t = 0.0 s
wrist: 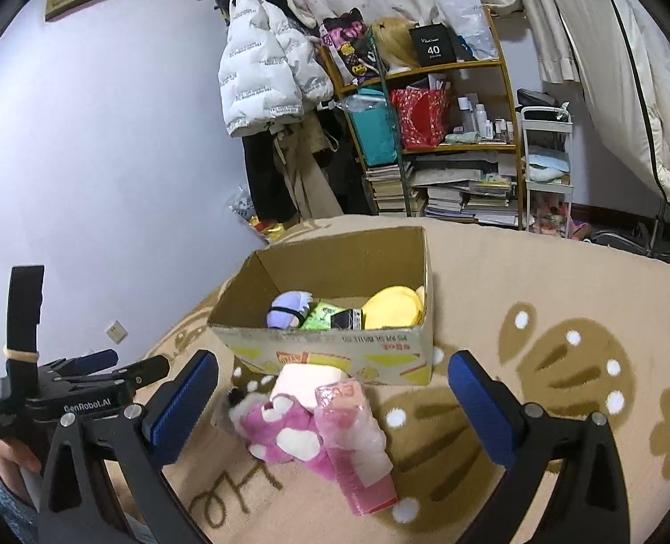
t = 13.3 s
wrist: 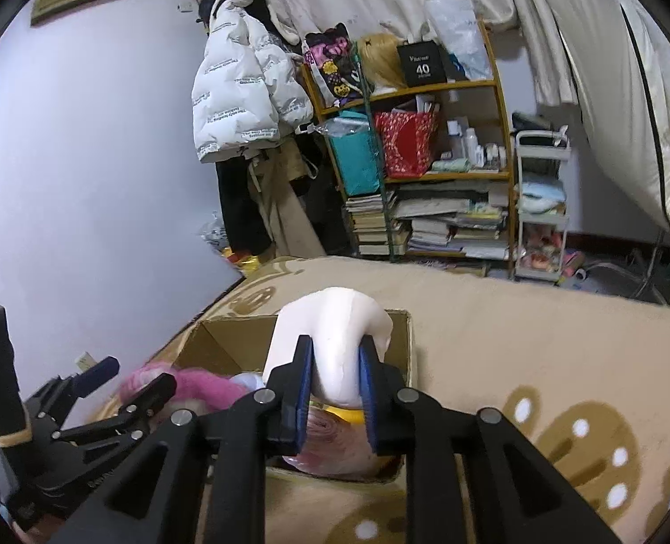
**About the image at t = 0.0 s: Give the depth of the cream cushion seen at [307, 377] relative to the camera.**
26.4 centimetres.

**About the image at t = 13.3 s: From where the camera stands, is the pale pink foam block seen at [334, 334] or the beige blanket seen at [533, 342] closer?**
The pale pink foam block.

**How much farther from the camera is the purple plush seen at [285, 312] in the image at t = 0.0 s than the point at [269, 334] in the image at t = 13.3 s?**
6.1 centimetres.

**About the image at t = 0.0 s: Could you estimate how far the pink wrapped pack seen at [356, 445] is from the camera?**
19.7 centimetres.

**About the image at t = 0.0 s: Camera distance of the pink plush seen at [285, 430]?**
22.5 centimetres.

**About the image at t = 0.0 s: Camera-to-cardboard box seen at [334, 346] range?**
24.1 centimetres.

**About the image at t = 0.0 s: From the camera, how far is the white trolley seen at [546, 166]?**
69.4 centimetres.

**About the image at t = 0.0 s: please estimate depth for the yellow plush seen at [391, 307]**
30.2 centimetres.

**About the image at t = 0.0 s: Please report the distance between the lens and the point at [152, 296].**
106.7 centimetres.

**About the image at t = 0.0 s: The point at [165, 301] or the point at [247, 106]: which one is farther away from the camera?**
The point at [165, 301].

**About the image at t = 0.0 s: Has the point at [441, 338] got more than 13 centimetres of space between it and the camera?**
Yes.

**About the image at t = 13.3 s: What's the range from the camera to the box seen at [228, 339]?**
30.5 centimetres.

